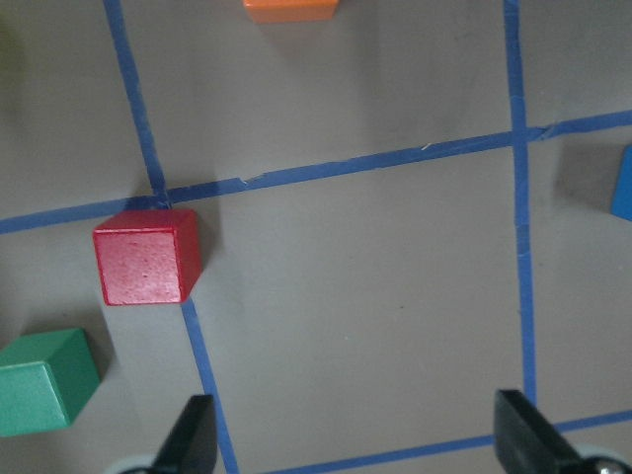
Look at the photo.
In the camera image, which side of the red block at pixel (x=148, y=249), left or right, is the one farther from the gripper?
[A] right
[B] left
B
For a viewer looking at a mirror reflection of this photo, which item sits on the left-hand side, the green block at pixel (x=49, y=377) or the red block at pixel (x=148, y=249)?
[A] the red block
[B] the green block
A
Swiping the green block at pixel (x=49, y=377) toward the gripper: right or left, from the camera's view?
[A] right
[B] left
A
